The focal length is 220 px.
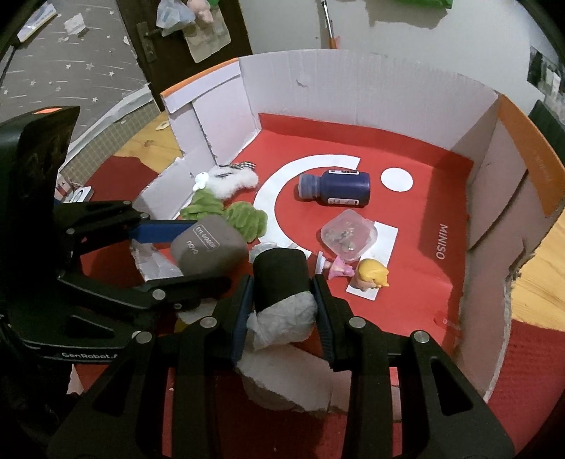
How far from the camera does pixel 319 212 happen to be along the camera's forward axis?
0.167 metres

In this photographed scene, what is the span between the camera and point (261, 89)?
0.675 ft

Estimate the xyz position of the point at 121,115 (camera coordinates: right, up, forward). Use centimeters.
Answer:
(-71.1, 49.8, 69.0)

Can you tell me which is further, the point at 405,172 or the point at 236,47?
the point at 236,47

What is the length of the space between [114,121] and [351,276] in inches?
42.42

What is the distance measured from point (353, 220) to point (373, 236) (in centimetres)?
1.8

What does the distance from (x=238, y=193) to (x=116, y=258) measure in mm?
157

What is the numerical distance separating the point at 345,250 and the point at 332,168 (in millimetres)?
93

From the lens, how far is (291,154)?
0.217m

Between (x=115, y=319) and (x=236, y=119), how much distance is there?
22.4cm

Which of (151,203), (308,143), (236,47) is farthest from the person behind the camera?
(236,47)

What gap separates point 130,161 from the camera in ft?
1.058

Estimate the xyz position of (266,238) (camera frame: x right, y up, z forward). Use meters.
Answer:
(-0.010, -0.009, 0.162)

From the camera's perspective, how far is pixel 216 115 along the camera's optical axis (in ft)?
0.644

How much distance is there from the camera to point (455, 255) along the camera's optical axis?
11.8 centimetres

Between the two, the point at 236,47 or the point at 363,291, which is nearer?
the point at 363,291

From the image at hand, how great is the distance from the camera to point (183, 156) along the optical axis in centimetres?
18.5

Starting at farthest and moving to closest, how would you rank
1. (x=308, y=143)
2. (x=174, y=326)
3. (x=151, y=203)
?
1. (x=308, y=143)
2. (x=151, y=203)
3. (x=174, y=326)

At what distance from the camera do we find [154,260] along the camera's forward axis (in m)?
0.142

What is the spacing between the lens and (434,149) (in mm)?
152

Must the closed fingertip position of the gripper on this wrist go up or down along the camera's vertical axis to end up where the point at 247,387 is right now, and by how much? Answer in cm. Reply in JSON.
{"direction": "down", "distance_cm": 4.8}

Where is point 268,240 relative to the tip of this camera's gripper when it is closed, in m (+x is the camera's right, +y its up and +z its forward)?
(-0.009, 0.026, 0.030)

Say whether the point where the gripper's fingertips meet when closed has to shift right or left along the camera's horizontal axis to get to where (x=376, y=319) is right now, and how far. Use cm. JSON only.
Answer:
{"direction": "right", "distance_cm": 5.5}

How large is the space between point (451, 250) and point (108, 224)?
241mm

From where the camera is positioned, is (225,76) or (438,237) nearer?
(438,237)

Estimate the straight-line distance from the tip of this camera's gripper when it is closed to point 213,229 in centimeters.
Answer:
5.6

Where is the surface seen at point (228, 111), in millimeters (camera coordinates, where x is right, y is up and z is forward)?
(-55, 124, 208)
